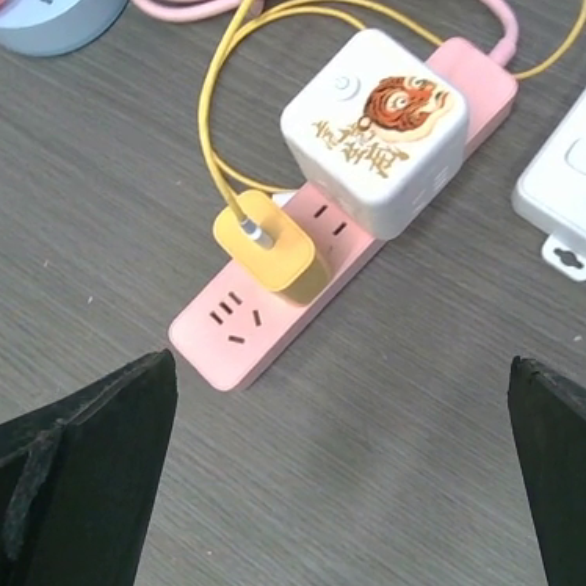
direction to move the white square adapter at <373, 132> to reach the white power strip at <575, 163>, left or right: right
Relative to the yellow plug at <290, 270>, the white power strip at <575, 163> is, in the camera's directions, 12.3 cm right, 4.9 cm up and 3.2 cm forward.
Which way the white square adapter moves to reach the pink power strip at <231, 332>, left or right in the image: left.
Sliding the white power strip at <575, 163> over to the pink power strip at <231, 332> would move it in the image in this vertical direction: down.
The vertical direction in the picture that takes the yellow plug to the white square adapter is up.
